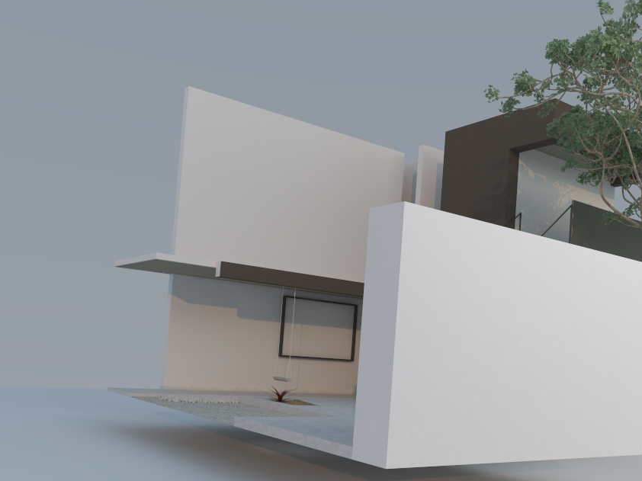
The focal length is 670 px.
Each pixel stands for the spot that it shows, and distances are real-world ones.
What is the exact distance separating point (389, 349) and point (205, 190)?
8217mm

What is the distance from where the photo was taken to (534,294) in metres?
7.01

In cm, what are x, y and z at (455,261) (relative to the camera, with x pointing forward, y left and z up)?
(636, -127, -19)

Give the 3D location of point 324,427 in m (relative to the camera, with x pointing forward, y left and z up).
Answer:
(7.52, -0.04, -2.13)

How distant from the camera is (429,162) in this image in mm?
15814

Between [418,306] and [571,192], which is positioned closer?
[418,306]

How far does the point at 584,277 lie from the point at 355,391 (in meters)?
8.36

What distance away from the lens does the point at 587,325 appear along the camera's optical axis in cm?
751

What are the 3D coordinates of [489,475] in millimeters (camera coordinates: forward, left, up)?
(9438, -2460, -3397)

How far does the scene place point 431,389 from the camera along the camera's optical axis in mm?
6045

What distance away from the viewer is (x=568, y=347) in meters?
7.28

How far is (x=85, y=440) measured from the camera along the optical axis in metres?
9.96

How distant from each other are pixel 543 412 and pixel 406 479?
8.22 ft

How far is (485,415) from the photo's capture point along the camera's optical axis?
644cm

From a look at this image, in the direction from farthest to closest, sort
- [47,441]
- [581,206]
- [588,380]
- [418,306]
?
[581,206] > [47,441] > [588,380] > [418,306]

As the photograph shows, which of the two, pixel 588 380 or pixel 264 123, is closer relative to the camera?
pixel 588 380

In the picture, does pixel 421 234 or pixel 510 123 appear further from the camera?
pixel 510 123

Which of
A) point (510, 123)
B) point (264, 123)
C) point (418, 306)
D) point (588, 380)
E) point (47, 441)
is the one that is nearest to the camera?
point (418, 306)

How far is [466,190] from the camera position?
13972 mm

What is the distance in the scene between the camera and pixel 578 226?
12422 millimetres

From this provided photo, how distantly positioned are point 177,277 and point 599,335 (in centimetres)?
789

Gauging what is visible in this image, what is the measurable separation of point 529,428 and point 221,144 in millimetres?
8876

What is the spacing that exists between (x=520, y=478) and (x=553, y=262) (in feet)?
12.6
